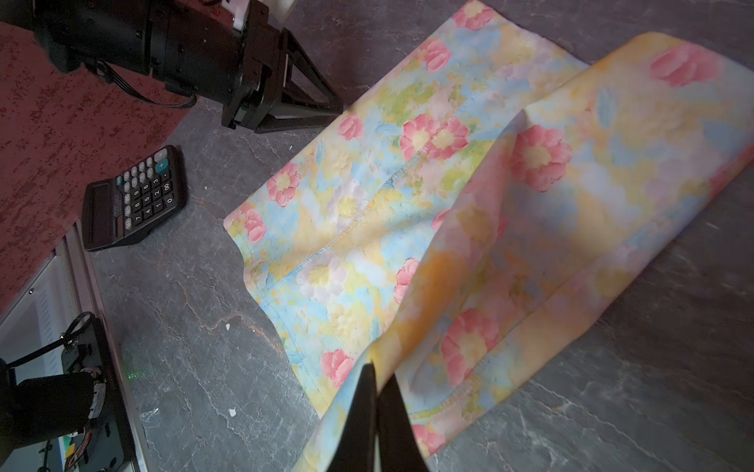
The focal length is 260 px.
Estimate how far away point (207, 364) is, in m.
0.297
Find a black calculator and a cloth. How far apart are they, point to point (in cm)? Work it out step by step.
Black calculator: at (129, 203), depth ~ 39.2 cm
Cloth: at (498, 130), depth ~ 22.3 cm
Offset across the image ~ 46.9 cm
Depth offset = 39.2 - 22.3 = 16.9 cm
Distance = sqrt(offset across the image**2 + depth offset**2) = sqrt(46.9**2 + 16.9**2) = 49.9 cm
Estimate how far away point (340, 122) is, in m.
0.305
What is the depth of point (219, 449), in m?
0.264
